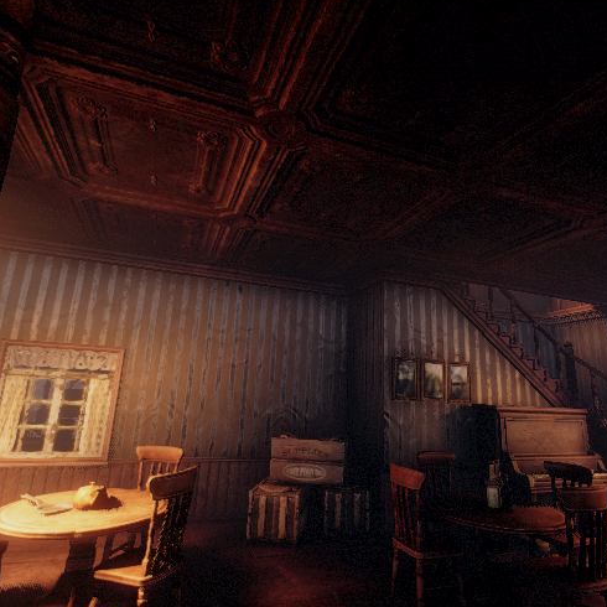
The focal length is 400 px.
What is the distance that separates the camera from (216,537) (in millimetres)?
5332

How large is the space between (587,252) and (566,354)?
297cm

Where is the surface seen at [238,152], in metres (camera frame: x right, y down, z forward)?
(-0.58, -1.35, 3.57)

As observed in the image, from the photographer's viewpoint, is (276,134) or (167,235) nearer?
(276,134)

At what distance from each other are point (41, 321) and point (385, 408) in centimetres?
524

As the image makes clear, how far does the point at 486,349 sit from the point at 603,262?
222cm

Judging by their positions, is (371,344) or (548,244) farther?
(371,344)

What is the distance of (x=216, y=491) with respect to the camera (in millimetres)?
6164

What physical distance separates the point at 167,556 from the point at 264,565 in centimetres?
177

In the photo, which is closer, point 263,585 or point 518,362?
point 263,585

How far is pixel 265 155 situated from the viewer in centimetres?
358

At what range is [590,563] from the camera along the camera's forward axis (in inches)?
123

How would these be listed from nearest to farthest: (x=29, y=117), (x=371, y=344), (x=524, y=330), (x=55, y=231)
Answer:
(x=29, y=117)
(x=55, y=231)
(x=371, y=344)
(x=524, y=330)

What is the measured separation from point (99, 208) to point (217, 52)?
3.04m

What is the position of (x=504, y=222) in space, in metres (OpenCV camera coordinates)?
(2.38, -0.96, 4.60)

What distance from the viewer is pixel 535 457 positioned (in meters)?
5.87

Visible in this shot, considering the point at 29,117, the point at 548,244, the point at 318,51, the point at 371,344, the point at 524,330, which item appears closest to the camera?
the point at 318,51

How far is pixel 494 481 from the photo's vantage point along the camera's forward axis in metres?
4.07

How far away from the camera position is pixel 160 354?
633cm

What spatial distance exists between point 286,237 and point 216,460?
11.9ft

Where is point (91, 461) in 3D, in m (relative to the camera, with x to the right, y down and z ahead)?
(-2.97, 2.21, 5.67)

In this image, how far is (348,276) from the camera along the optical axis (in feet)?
23.0

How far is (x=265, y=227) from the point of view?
5118 millimetres
